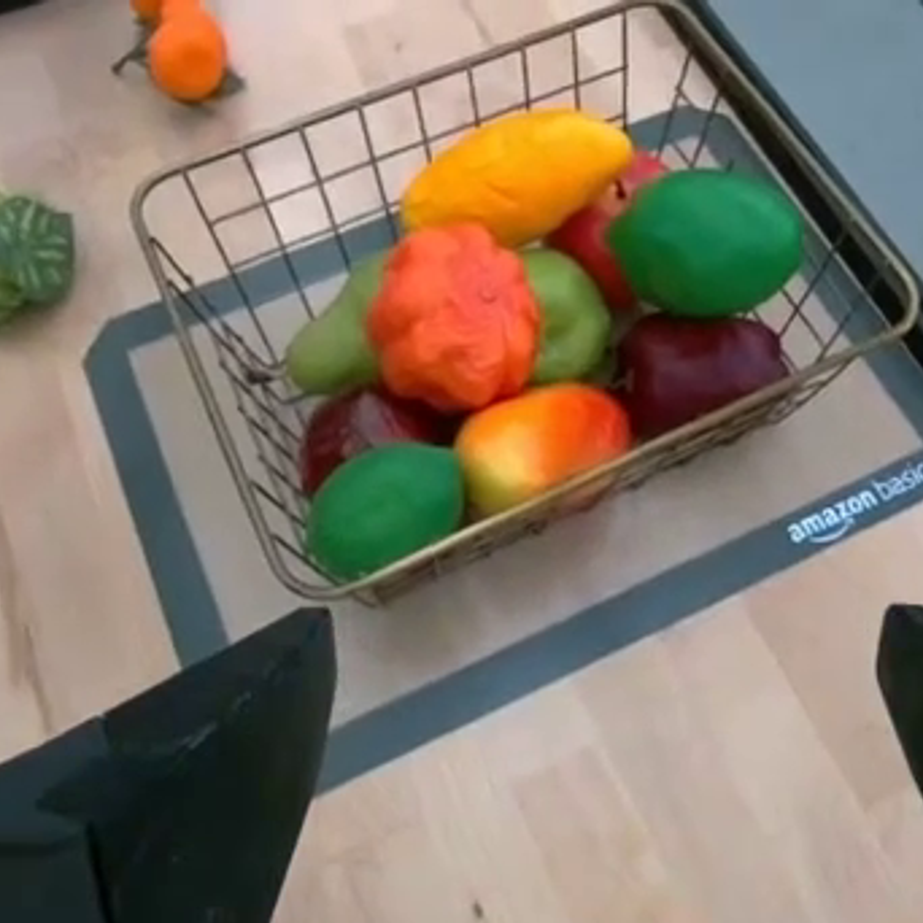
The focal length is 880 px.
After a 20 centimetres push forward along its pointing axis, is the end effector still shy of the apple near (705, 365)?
Yes.

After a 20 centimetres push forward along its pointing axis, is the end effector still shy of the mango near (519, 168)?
Yes.

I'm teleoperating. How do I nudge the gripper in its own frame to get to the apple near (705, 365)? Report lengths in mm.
Using the gripper's own axes, the move from the fingertips to the apple near (705, 365) is 76 millimetres right, 34 millimetres down and 315 millimetres forward.

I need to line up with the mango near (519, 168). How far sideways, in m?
The lateral offset of the mango near (519, 168) from the gripper fingertips is 0.012 metres left.

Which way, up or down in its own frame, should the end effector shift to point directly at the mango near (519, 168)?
To aim directly at the mango near (519, 168), the end effector must shift, in its own frame, up.

